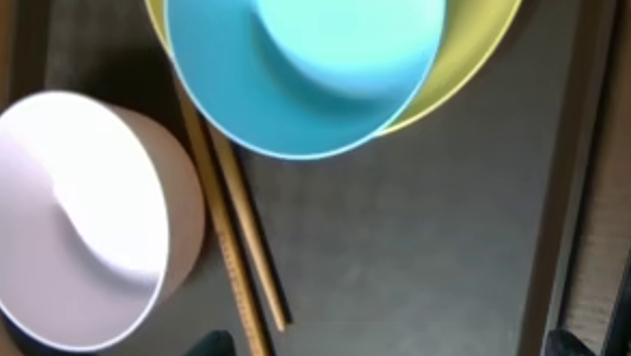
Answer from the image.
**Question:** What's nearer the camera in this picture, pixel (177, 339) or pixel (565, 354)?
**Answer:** pixel (565, 354)

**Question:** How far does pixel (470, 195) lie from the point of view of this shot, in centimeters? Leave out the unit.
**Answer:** 29.3

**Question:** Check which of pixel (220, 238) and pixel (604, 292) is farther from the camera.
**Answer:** pixel (220, 238)

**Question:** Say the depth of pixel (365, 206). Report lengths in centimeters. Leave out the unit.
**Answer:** 31.6

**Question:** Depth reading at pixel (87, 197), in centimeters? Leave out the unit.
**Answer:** 38.1

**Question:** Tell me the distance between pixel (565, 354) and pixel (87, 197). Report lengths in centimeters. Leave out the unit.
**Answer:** 33.1

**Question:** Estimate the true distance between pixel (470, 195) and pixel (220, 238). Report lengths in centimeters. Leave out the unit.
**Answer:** 12.5

